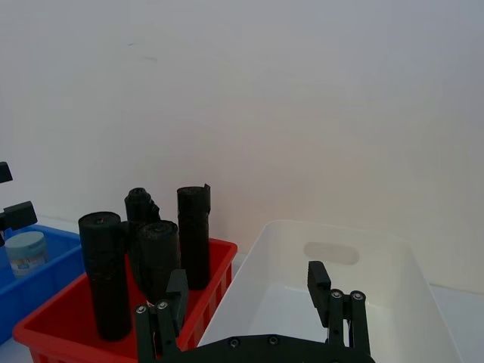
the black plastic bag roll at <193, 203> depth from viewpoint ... 16.5 inches
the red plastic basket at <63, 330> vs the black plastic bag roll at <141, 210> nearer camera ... The red plastic basket
